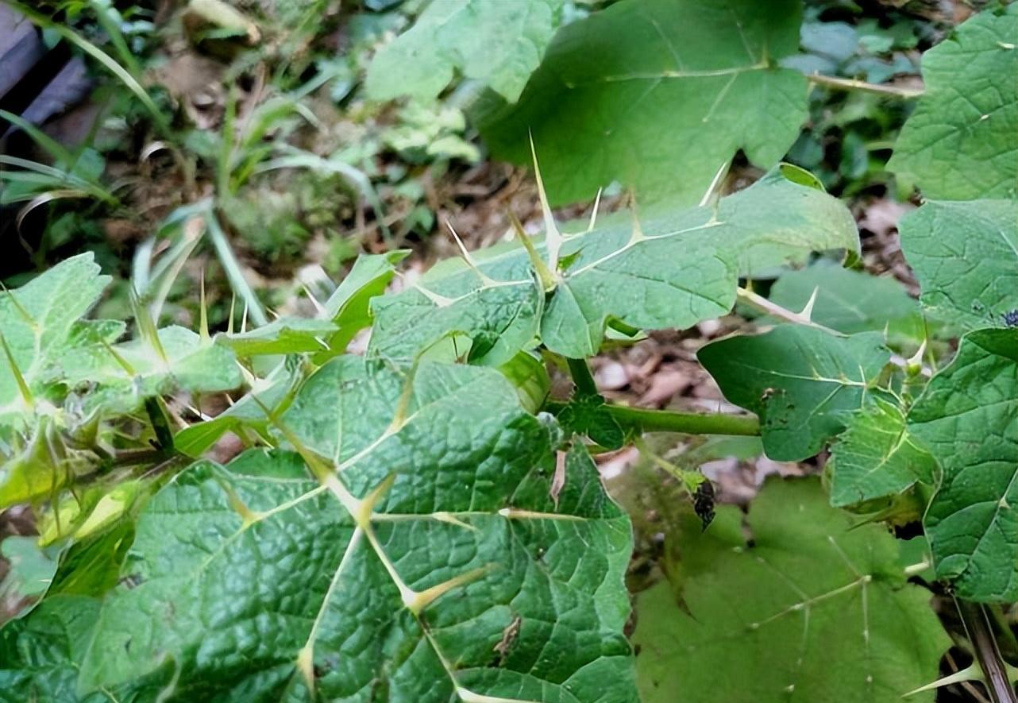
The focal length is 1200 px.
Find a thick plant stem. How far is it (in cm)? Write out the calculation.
Location: (676, 421)
Endpoints: (544, 408), (760, 429)
Apparent size = √((760 - 544)² + (429 - 408)²) = 217 px
Actual size ≈ 6.3 cm
Depth = focal length · actual size / apparent size = 1200 · 6.3 / 217 = 34.8 cm
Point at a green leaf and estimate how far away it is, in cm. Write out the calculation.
Location: (378, 556)
Endpoints: (105, 601), (630, 536)
Apparent size = √((630 - 105)² + (601 - 536)²) = 529 px
Actual size ≈ 11.2 cm
Depth = focal length · actual size / apparent size = 1200 · 11.2 / 529 = 25.4 cm
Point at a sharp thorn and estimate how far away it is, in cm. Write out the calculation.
Location: (548, 216)
Endpoints: (530, 134), (557, 268)
Apparent size = √((557 - 530)² + (268 - 134)²) = 137 px
Actual size ≈ 3.5 cm
Depth = focal length · actual size / apparent size = 1200 · 3.5 / 137 = 30.7 cm
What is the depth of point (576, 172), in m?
0.458
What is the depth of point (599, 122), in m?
0.453
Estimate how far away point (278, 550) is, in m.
0.249
